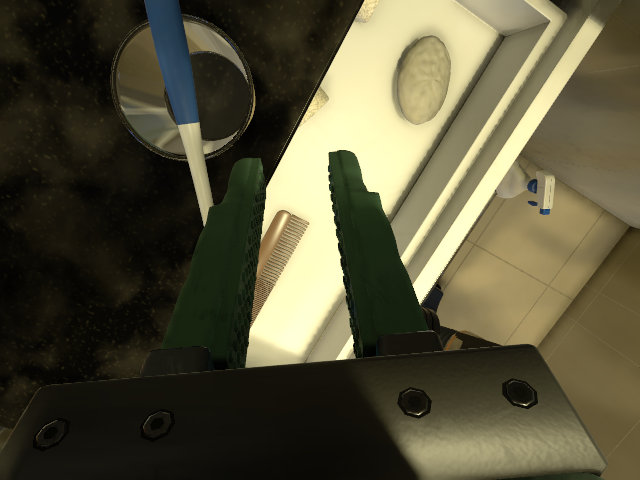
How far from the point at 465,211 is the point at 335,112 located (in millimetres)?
176

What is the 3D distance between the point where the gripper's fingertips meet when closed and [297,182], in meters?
0.290

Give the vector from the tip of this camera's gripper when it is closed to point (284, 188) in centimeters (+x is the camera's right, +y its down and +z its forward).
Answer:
(-3.1, -3.1, 28.8)

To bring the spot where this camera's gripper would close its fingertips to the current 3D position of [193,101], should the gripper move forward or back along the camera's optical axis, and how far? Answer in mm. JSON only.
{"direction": "forward", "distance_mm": 28}

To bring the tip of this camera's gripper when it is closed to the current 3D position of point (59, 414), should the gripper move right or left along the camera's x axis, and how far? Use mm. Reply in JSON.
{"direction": "left", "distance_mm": 29}

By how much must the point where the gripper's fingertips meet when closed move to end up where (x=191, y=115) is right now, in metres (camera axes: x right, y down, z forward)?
(-0.053, -0.033, 0.029)

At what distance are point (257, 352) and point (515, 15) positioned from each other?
1.536 ft

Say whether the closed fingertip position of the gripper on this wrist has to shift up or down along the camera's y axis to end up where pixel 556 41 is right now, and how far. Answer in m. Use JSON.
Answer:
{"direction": "up", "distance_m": 0.149}

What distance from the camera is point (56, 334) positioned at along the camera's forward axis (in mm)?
321

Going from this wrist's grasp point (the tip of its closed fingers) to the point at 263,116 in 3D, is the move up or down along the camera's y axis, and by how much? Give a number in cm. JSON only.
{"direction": "up", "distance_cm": 6.1}

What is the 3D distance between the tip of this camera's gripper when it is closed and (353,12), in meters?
0.170

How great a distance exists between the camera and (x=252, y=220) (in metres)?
0.124

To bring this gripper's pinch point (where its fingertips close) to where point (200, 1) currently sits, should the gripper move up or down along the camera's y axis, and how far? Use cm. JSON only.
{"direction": "up", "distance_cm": 12.9}

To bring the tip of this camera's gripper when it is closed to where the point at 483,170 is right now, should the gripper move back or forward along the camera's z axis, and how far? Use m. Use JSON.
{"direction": "forward", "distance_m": 0.200}

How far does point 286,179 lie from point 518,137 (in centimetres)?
23.7

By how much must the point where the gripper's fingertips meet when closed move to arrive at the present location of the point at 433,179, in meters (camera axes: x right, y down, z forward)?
(0.132, -0.037, 0.260)

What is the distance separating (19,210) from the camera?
29.0 centimetres

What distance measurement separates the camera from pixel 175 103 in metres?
0.192

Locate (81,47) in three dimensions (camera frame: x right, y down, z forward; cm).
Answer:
(-15.8, -12.8, 26.3)

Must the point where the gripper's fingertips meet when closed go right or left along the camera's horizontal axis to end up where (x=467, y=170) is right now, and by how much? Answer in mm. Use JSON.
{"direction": "right", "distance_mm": 154}
